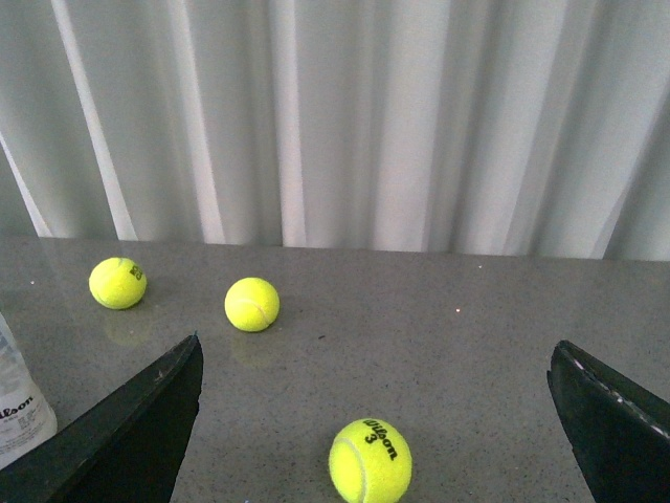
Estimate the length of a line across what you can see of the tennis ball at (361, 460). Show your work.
True size: about 6.5 cm
Edges: (329, 460), (410, 460)
Size in the image = 410 - 329 = 81 px
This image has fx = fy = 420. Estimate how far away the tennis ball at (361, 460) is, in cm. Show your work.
Depth = focal length * true size / size in the image = 420 * 6.5 / 81 = 33.7 cm
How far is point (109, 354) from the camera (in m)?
0.490
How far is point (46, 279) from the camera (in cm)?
61.8
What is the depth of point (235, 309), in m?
0.503
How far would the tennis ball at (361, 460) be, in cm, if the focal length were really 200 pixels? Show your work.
Depth = focal length * true size / size in the image = 200 * 6.5 / 81 = 16.0 cm
